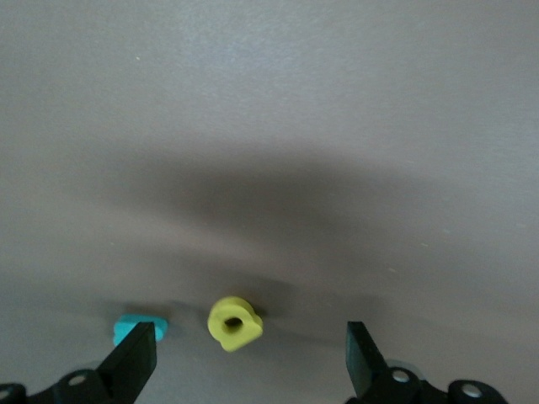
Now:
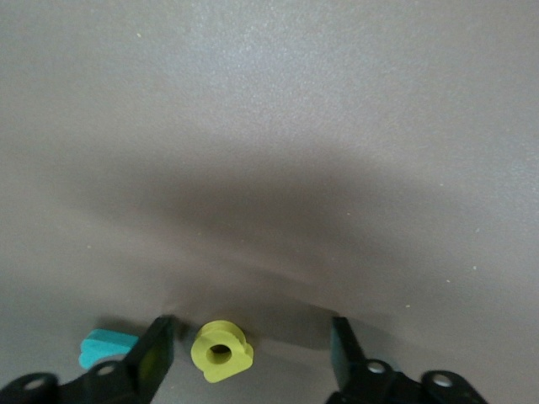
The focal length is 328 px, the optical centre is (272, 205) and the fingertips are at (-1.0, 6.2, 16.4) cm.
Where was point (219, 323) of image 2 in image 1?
[230, 299]
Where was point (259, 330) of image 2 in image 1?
[266, 303]
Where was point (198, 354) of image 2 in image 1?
[214, 327]
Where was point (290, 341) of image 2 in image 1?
[294, 311]
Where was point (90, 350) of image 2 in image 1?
[122, 331]
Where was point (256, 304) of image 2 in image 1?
[261, 280]
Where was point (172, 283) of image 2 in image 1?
[185, 268]
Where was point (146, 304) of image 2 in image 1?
[163, 288]
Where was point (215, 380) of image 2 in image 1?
[231, 349]
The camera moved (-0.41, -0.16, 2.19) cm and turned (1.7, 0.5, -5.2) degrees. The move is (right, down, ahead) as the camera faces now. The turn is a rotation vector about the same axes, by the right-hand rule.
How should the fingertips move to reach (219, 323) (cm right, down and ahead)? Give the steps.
In image 1: (230, 299)
Lens distortion: small
Without the rotation = (230, 299) rotated by (-1.7, -0.5, 5.2) degrees = (218, 305)
Shift in y = 305 - 323 = -18 px
Pixels from centre = 305 - 205 = 100 px
Depth = (focal length × move down - pixels from centre × move ahead) / shift = (328 × (-0.16) - 100 × 2.19) / (-18) = (-52.48 - 219) / (-18) = -271.48 / (-18) = 15.1 cm
Right of the camera = (x - centre x) × depth / focal length = (219 - 272) × 15.1 / 328 = -2.4 cm
Down from the camera = (y - centre y) × depth / focal length = (323 - 205) × 15.1 / 328 = 5.4 cm
Offset = (right, down, depth) - fingertips = (-2.4, 5.4, 15.1) - (-1.0, 6.2, 16.4) = (-1.4, -0.8, -1.3) cm
If I closed now, would that point be between the fingertips? yes
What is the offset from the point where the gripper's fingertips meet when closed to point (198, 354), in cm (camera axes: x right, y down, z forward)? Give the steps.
In image 1: (214, 327)
Lens distortion: small
Without the rotation = (214, 327) rotated by (-1.7, -0.5, 5.2) degrees = (199, 332)
Shift in y = 332 - 354 = -22 px
Pixels from centre = 332 - 205 = 127 px
Depth = (focal length × move down - pixels from centre × move ahead) / shift = (328 × (-0.16) - 127 × 2.19) / (-22) = (-52.48 - 278.13) / (-22) = -330.61 / (-22) = 15.0 cm
Right of the camera = (x - centre x) × depth / focal length = (198 - 272) × 15.0 / 328 = -3.4 cm
Down from the camera = (y - centre y) × depth / focal length = (354 - 205) × 15.0 / 328 = 6.8 cm
Offset = (right, down, depth) - fingertips = (-3.4, 6.8, 15.0) - (-1.0, 6.2, 16.4) = (-2.4, 0.6, -1.4) cm
If I closed now, would that point be between the fingertips? maybe
